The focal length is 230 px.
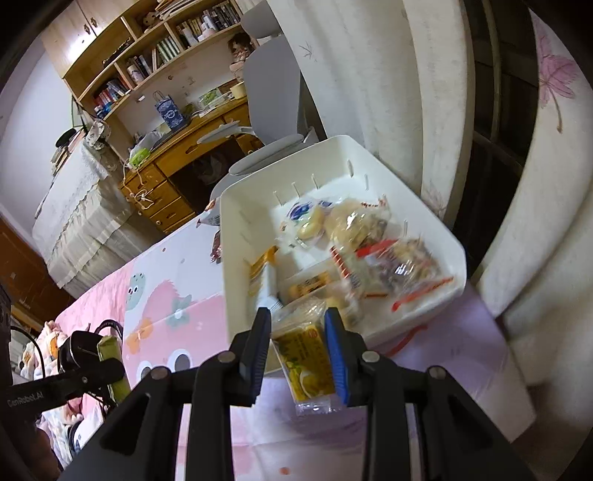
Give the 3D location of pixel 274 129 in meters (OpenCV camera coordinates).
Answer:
(-0.093, -0.496, 0.795)

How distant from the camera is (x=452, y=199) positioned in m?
0.229

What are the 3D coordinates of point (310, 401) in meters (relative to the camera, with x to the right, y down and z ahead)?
(0.007, 0.080, 0.106)

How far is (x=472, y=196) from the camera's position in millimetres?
383

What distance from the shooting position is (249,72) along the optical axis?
73.4cm

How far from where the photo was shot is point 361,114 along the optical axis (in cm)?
34.1

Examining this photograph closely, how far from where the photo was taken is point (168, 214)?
1371 mm

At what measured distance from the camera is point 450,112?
0.457 feet

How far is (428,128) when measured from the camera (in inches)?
7.26

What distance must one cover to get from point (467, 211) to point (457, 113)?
38.7 centimetres

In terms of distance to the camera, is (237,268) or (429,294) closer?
(429,294)

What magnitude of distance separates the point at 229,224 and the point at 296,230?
0.363 feet

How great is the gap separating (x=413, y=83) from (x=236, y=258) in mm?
335

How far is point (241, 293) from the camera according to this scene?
0.280m

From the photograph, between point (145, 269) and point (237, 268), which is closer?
point (237, 268)

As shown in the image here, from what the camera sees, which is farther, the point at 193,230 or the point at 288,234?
the point at 193,230

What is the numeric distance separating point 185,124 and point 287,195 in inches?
49.16

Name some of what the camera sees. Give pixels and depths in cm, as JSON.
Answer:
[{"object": "yellow packet", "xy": [307, 364], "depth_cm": 11.0}]
